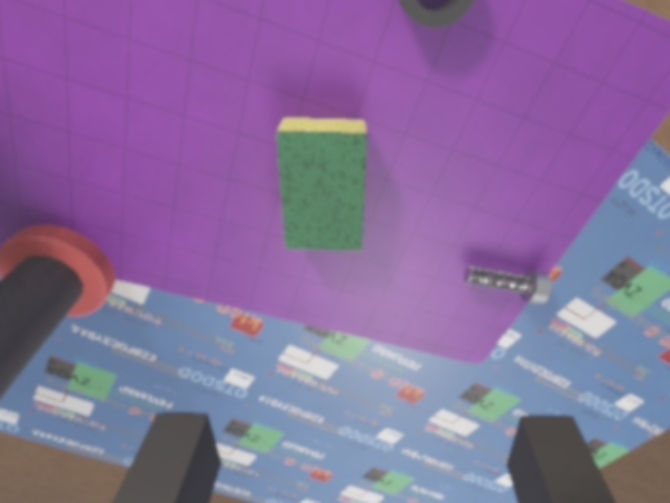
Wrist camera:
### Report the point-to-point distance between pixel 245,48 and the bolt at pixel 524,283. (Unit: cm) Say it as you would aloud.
Thirty centimetres.

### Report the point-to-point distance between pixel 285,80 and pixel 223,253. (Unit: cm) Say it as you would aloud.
Sixteen centimetres.

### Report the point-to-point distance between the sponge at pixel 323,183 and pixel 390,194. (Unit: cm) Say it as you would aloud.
Seven centimetres.

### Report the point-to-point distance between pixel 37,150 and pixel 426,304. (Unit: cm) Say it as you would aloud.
Thirty-five centimetres.

